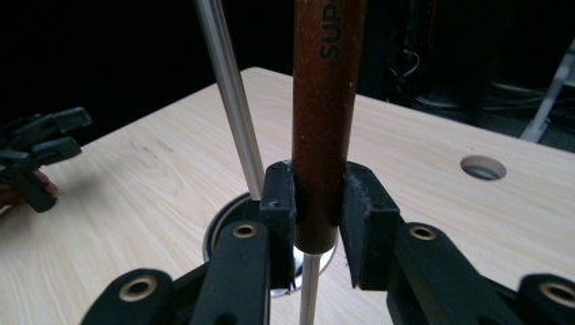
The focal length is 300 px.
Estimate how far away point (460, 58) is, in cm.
144.0
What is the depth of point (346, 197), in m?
0.09
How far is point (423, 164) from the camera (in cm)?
37.8
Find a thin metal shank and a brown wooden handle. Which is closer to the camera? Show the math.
Thin metal shank: at (219, 33), depth ≈ 18.6 cm
Brown wooden handle: at (328, 18), depth ≈ 7.0 cm
Depths: 7.0 < 18.6
Answer: brown wooden handle
